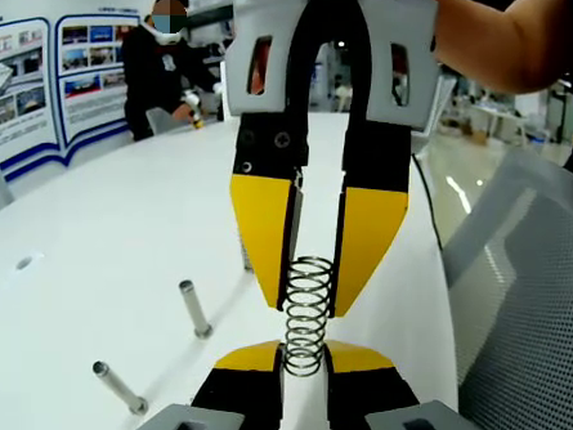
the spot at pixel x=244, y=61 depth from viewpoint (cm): 9.0
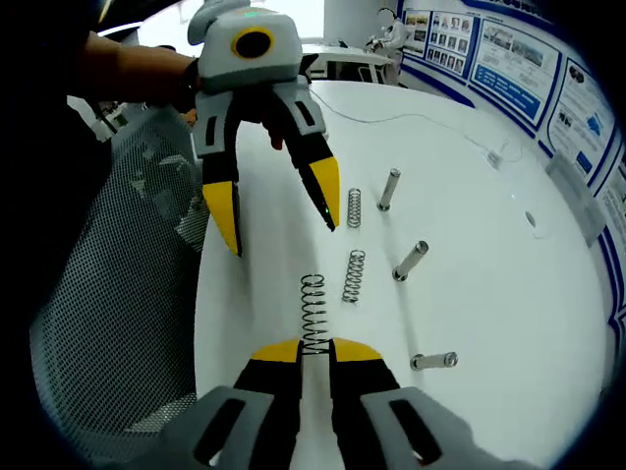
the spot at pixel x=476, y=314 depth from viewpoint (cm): 17.0
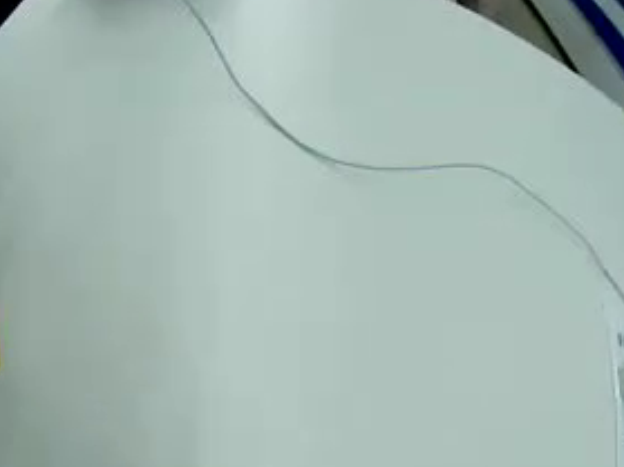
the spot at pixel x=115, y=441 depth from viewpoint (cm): 19.1
